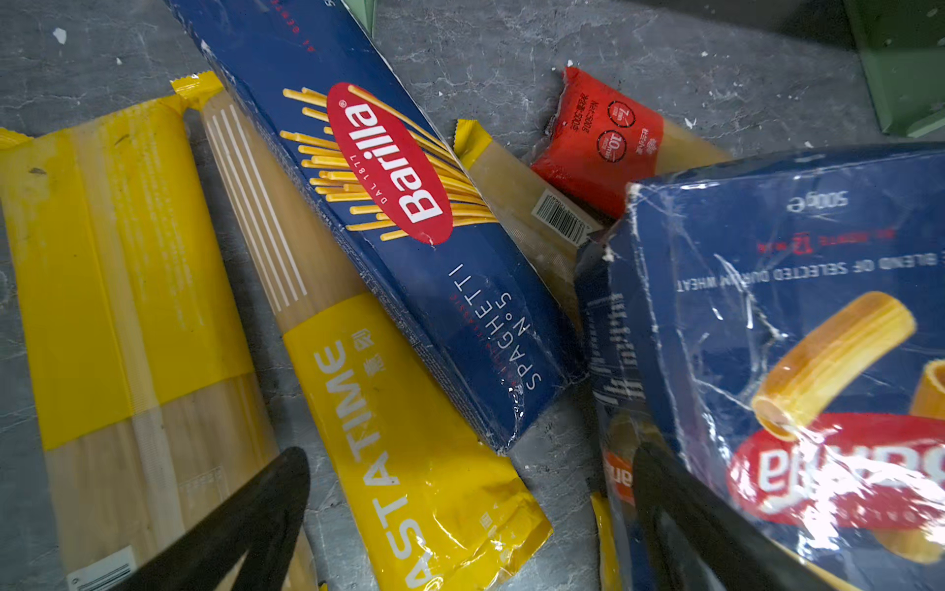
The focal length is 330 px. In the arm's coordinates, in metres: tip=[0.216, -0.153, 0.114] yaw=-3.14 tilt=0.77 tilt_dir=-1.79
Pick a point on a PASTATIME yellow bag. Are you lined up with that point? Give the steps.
PASTATIME yellow bag: pixel (451, 520)
Where the gripper would land, going straight down: (438, 433)
Error right in the picture ≈ 0.007 m
Error up in the picture ≈ -0.036 m
Picture right, in the arm's axes = (cos(yaw), sin(yaw)) = (cos(-3.14), sin(-3.14)) = (-1.000, -0.002)
Picture up, in the arm's axes = (-sin(yaw), cos(yaw)) = (0.002, -1.000)
Move = error right × picture right + error up × picture up = 0.007 × (-1.000, -0.002) + (-0.036) × (0.002, -1.000) = (-0.007, 0.036) m
Target = tip + move = (0.216, -0.153) + (-0.007, 0.036) = (0.209, -0.117) m
Distance to move = √((-0.007)² + 0.036²) = 0.037 m
Lined up (within 0.02 m)? 0.037 ≥ 0.02, so no
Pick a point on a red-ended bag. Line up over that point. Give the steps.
Red-ended bag: pixel (615, 142)
Where the gripper would land, going straight down: (438, 433)
Error right in the picture ≈ 0.114 m
Error up in the picture ≈ 0.167 m
Picture right, in the arm's axes = (cos(yaw), sin(yaw)) = (cos(-3.14), sin(-3.14)) = (-1.000, -0.002)
Picture up, in the arm's axes = (-sin(yaw), cos(yaw)) = (0.002, -1.000)
Move = error right × picture right + error up × picture up = 0.114 × (-1.000, -0.002) + 0.167 × (0.002, -1.000) = (-0.114, -0.167) m
Target = tip + move = (0.216, -0.153) + (-0.114, -0.167) = (0.102, -0.320) m
Distance to move = √((-0.114)² + (-0.167)²) = 0.202 m
Lined up to begin with (within 0.02 m)? 0.202 ≥ 0.02, so no
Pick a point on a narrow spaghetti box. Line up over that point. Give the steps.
Narrow spaghetti box: pixel (352, 140)
Where the gripper would land, going straight down: (438, 433)
Error right in the picture ≈ -0.047 m
Error up in the picture ≈ 0.123 m
Picture right, in the arm's axes = (cos(yaw), sin(yaw)) = (cos(-3.14), sin(-3.14)) = (-1.000, -0.002)
Picture up, in the arm's axes = (-sin(yaw), cos(yaw)) = (0.002, -1.000)
Move = error right × picture right + error up × picture up = -0.047 × (-1.000, -0.002) + 0.123 × (0.002, -1.000) = (0.047, -0.123) m
Target = tip + move = (0.216, -0.153) + (0.047, -0.123) = (0.263, -0.276) m
Distance to move = √(0.047² + (-0.123)²) = 0.132 m
Lined up to begin with (within 0.02 m)? 0.132 ≥ 0.02, so no
